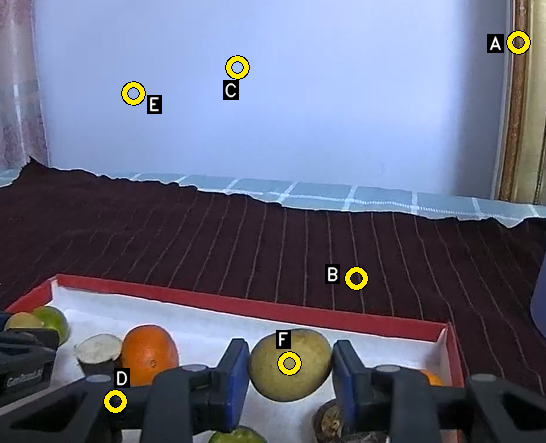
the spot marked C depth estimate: 880 mm
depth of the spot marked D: 83 mm
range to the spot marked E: 1003 mm
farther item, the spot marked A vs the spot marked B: the spot marked A
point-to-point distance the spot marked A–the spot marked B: 472 mm
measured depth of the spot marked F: 123 mm
